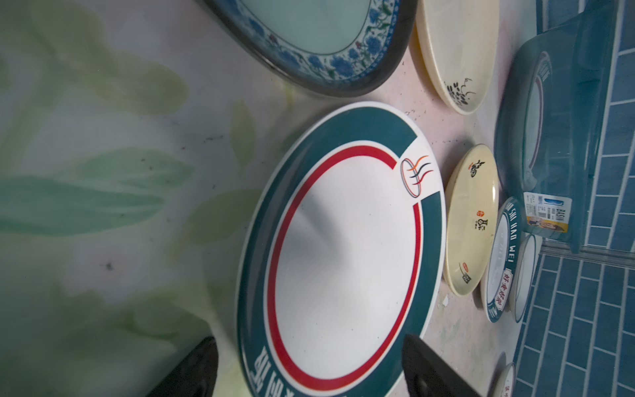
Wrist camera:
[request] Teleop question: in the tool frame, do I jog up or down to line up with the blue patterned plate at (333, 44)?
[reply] up
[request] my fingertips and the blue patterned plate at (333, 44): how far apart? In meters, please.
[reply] 0.135
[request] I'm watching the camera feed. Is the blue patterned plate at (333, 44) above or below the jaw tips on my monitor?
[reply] above
